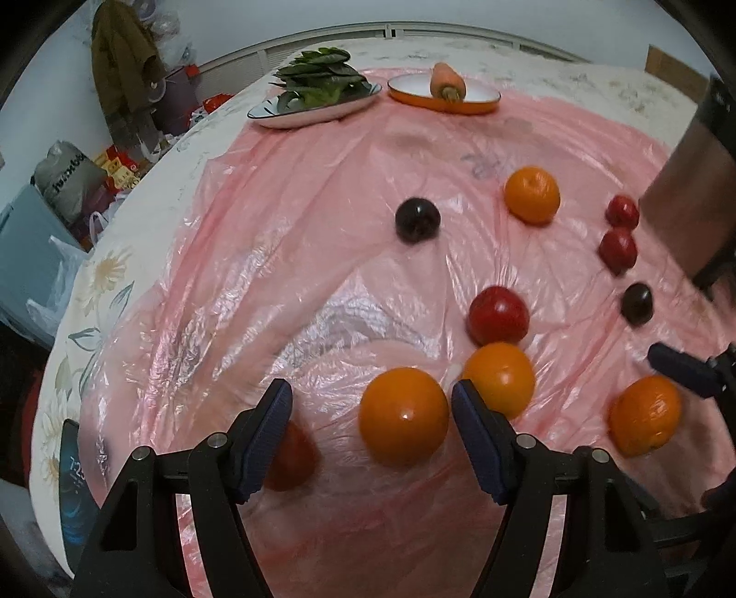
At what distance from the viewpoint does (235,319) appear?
14.3cm

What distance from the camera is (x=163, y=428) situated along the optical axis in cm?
11.1

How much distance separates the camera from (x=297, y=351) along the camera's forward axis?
0.445 feet

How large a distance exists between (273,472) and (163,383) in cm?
8.4

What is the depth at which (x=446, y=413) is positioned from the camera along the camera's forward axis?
106 mm

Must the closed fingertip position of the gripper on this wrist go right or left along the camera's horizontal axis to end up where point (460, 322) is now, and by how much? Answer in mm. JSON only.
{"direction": "right", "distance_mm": 48}

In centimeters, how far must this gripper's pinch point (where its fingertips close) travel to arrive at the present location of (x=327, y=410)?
2.4

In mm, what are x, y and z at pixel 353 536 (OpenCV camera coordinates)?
(-7, 96, 91)

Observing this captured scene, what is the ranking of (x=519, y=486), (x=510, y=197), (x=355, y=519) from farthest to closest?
(x=510, y=197) > (x=355, y=519) > (x=519, y=486)

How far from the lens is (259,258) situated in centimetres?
16.2

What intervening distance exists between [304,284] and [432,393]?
0.090 meters

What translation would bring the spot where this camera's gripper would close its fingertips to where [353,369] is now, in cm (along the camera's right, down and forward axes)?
(-0.7, -0.7, 0.1)

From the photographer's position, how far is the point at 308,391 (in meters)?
0.126

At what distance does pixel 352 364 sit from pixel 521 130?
1.108ft

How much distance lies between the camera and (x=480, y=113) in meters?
0.285

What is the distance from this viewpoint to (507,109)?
0.986 ft

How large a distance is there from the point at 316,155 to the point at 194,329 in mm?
175

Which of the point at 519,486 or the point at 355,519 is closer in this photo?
the point at 519,486

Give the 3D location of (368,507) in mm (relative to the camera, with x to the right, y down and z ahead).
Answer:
(0, 83, 98)

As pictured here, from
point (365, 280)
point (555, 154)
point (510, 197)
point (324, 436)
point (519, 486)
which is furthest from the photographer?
point (555, 154)

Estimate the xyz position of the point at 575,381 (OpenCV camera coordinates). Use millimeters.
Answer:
(107, 37, 115)

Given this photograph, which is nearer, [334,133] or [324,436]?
[324,436]

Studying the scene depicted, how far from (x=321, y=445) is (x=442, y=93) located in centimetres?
38.2

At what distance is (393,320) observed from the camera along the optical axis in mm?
144

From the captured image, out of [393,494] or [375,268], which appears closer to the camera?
[393,494]

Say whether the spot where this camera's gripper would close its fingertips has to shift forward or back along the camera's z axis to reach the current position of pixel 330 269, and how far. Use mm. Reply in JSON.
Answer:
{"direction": "forward", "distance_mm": 27}

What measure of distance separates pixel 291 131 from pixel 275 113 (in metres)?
0.105
